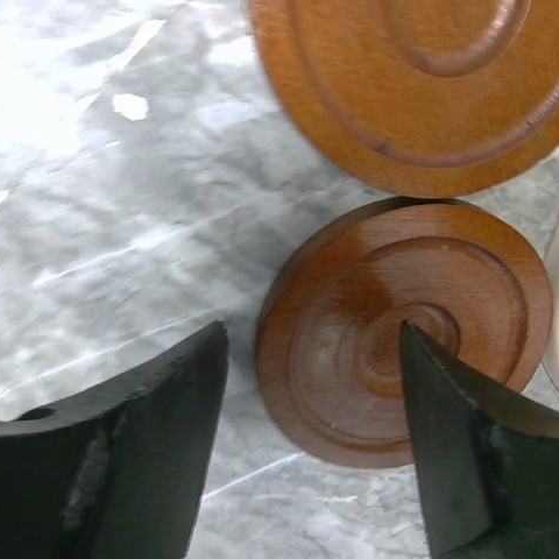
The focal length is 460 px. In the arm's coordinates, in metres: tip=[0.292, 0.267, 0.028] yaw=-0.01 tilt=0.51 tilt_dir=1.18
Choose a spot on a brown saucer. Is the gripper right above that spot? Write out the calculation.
Brown saucer: pixel (443, 267)
Going straight down, the gripper lands at: (312, 333)
Error right in the image ≈ 0.044 m
Error up in the image ≈ 0.019 m
Image right, in the arm's axes = (cos(yaw), sin(yaw)) = (cos(-0.01), sin(-0.01)) = (1.000, -0.010)
Image up, in the arm's axes = (-sin(yaw), cos(yaw)) = (0.010, 1.000)
Move = error right × image right + error up × image up = 0.044 × (1.000, -0.010) + 0.019 × (0.010, 1.000) = (0.044, 0.019) m
Goal = tip + move = (0.292, 0.267) + (0.044, 0.019) = (0.336, 0.286) m
Distance to move = √(0.044² + 0.019²) = 0.048 m
Lined up (within 0.02 m)? 0.048 ≥ 0.02, so no
